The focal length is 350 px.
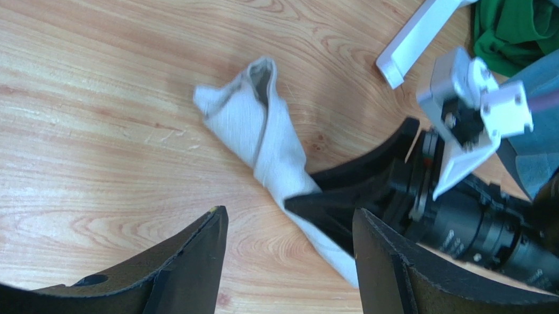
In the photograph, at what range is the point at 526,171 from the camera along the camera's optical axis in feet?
0.999

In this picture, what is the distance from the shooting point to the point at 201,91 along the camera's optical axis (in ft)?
0.886

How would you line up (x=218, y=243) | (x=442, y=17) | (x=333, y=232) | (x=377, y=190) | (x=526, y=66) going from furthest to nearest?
1. (x=526, y=66)
2. (x=442, y=17)
3. (x=333, y=232)
4. (x=377, y=190)
5. (x=218, y=243)

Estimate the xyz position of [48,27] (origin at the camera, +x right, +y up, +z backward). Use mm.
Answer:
(-153, 85, -235)

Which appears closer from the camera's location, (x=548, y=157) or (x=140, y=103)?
(x=140, y=103)

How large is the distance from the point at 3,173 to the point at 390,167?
0.249 meters

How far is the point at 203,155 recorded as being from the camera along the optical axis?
288 mm

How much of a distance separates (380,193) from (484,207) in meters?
0.070

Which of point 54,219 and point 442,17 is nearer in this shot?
point 54,219

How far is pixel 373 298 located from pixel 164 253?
0.218 ft

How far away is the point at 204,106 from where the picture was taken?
270mm

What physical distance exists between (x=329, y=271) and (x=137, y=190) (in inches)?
8.20

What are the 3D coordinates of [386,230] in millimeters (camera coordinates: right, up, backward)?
(35, -24, -112)

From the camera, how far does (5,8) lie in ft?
0.736

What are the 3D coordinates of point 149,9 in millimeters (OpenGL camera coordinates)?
(-97, 110, -264)

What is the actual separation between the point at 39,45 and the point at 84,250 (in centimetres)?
14.2

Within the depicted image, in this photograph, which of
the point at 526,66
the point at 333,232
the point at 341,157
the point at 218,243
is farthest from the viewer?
the point at 526,66

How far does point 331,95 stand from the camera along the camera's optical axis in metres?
0.349

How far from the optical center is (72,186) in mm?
244

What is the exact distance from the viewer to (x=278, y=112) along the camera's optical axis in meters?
0.268

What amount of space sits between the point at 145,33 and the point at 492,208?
274mm

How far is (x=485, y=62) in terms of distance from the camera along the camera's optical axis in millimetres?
437

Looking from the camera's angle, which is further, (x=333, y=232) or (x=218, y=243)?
(x=333, y=232)
